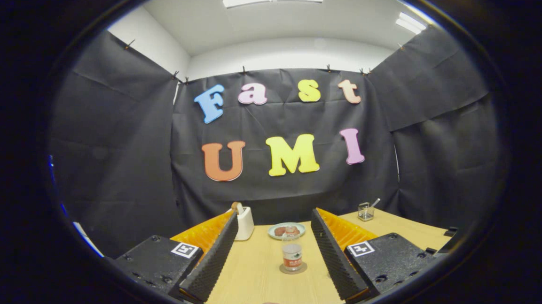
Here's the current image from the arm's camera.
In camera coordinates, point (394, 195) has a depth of 26.3in.
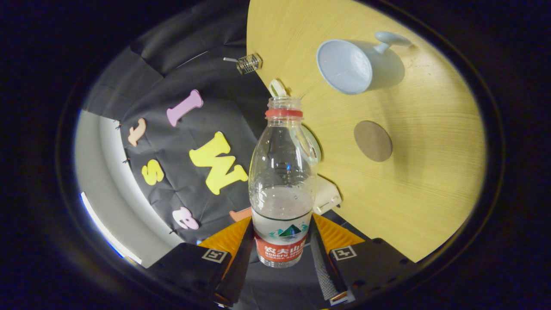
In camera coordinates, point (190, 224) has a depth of 30.6in.
